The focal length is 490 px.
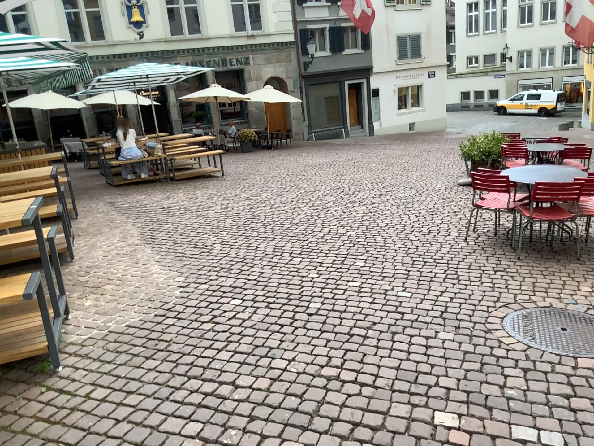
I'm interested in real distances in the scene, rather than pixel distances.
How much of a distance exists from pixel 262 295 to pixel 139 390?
1.45 meters

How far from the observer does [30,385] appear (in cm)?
280

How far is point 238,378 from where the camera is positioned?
8.95 ft

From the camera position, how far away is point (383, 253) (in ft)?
16.1

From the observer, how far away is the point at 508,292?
151 inches

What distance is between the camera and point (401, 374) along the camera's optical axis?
273 cm

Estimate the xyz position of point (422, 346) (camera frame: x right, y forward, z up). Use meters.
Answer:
(0.80, 3.03, -0.76)

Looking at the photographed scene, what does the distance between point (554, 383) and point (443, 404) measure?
66 cm

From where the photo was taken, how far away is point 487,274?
426 centimetres

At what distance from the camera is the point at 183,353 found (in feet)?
10.0

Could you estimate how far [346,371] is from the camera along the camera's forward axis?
9.07 ft

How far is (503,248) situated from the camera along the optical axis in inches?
194

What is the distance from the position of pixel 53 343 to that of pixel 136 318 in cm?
66

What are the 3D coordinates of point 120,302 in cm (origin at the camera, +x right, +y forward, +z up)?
(-136, 391, -62)

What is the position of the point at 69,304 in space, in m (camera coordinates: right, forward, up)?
(-1.74, 3.85, -0.63)

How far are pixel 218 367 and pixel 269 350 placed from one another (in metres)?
0.34

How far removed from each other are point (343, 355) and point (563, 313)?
170cm
